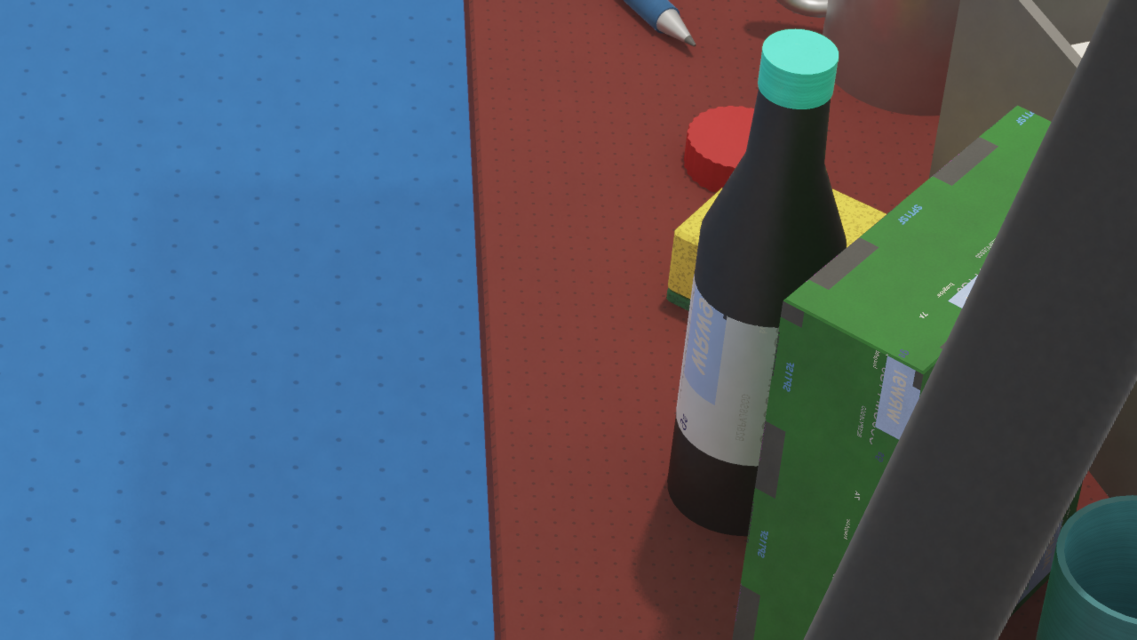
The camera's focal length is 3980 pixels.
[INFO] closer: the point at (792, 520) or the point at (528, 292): the point at (792, 520)
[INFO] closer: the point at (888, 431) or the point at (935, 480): the point at (935, 480)
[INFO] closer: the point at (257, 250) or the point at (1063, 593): the point at (1063, 593)
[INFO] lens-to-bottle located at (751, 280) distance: 1.6 m
